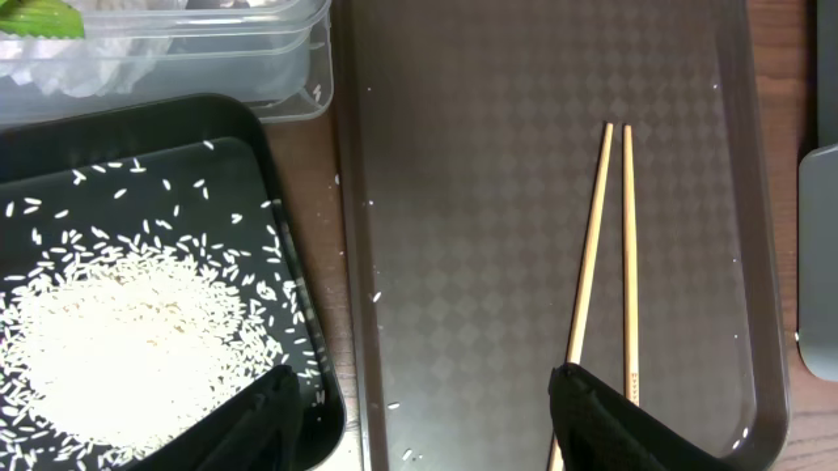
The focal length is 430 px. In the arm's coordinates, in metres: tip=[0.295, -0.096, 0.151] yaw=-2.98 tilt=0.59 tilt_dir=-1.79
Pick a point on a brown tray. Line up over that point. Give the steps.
Brown tray: at (485, 84)
Spot straight below the gripper: (354, 315)
Error right in the picture: about 0.079 m
Error up in the picture: about 0.146 m
Picture right, in the arm's axes = (cos(yaw), sin(yaw)) = (cos(-2.98), sin(-2.98)) = (-0.987, -0.161)
Picture up, in the arm's axes = (-sin(yaw), cos(yaw)) = (0.161, -0.987)
Move = error right * picture right + error up * picture up = 0.079 * (-0.987, -0.161) + 0.146 * (0.161, -0.987) = (-0.054, -0.157) m
Goal = tip + move = (0.295, -0.096) + (-0.054, -0.157) = (0.241, -0.253) m
Distance to move = sqrt((-0.054)^2 + (-0.157)^2) = 0.166 m
Already lined up (within 0.02 m)? 0.166 >= 0.02, so no
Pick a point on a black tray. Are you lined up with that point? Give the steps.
Black tray: at (155, 132)
Spot straight below the gripper: (354, 315)
Error right in the picture: about -0.104 m
Error up in the picture: about 0.093 m
Picture right, in the arm's axes = (cos(yaw), sin(yaw)) = (cos(-2.98), sin(-2.98)) = (-0.987, -0.161)
Picture up, in the arm's axes = (-sin(yaw), cos(yaw)) = (0.161, -0.987)
Move = error right * picture right + error up * picture up = -0.104 * (-0.987, -0.161) + 0.093 * (0.161, -0.987) = (0.118, -0.075) m
Goal = tip + move = (0.295, -0.096) + (0.118, -0.075) = (0.413, -0.171) m
Distance to move = sqrt(0.118^2 + (-0.075)^2) = 0.140 m
Lined up (within 0.02 m)? 0.140 >= 0.02, so no
